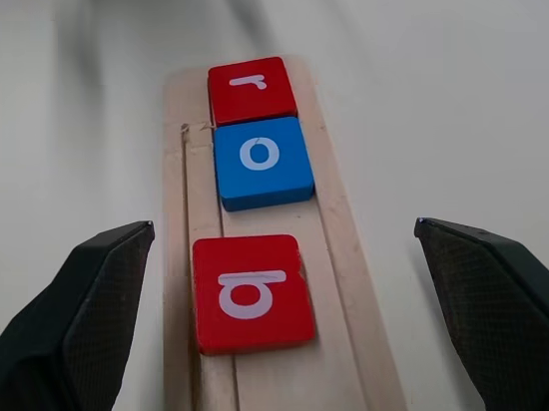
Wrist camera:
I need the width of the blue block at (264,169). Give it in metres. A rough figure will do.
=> Approx. 0.03 m
